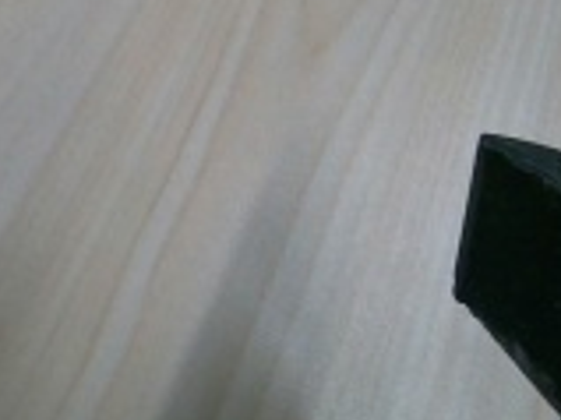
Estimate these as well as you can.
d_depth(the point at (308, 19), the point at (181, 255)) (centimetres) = 3
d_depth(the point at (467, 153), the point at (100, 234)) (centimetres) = 3
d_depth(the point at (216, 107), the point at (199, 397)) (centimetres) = 2
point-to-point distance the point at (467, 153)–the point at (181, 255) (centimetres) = 6
